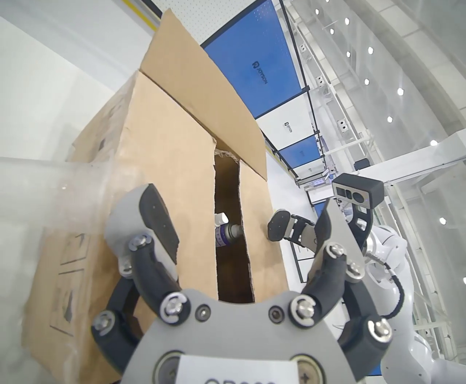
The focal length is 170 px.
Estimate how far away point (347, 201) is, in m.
0.274
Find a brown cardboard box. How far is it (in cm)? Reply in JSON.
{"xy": [143, 128], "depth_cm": 14.4}
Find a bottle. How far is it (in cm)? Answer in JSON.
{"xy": [228, 232], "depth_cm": 30.9}
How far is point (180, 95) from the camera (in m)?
0.195
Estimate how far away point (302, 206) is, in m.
5.195
